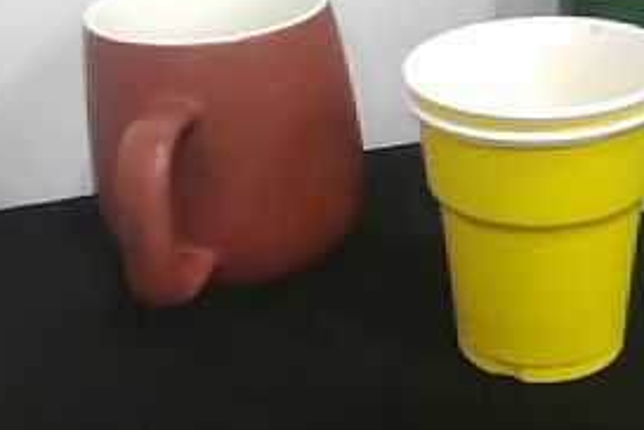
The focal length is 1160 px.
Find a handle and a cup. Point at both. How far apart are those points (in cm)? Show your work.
Handle: pixel (163, 270), depth ≈ 33.1 cm
Cup: pixel (222, 105), depth ≈ 34.0 cm
Gap across the image ≈ 5.1 cm
Depth gap = 34.0 - 33.1 = 0.9 cm
Distance = √(gap across the image² + depth gap²) = √(5.1² + 0.9²) = 5.2 cm
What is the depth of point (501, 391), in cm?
31.5
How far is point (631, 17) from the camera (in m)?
0.375
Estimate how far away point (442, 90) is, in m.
0.309
